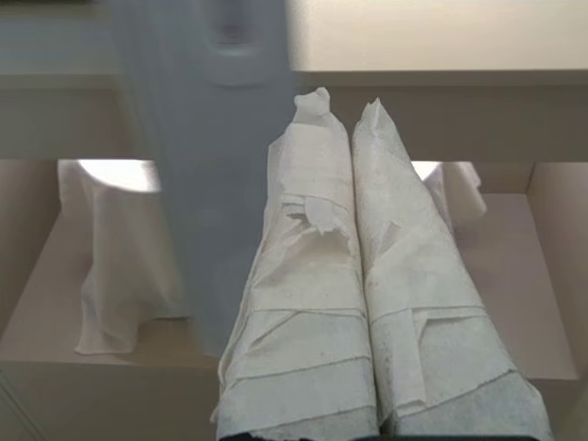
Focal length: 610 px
Figure out the depth difference between the spot at (526, 204) and the closer spot at (498, 140)
(Unit: mm)
Answer:
Approximately 504 millimetres
camera to the spot at (8, 187) distance pls
(Unit: mm)
Answer:
Approximately 894 millimetres
Guess how far the spot at (508, 15) is from the lens. (Unit: mm)
Answer:
Approximately 508 millimetres
Which one's nearer, the spot at (97, 299) or the spot at (477, 86)?
Answer:
The spot at (477, 86)
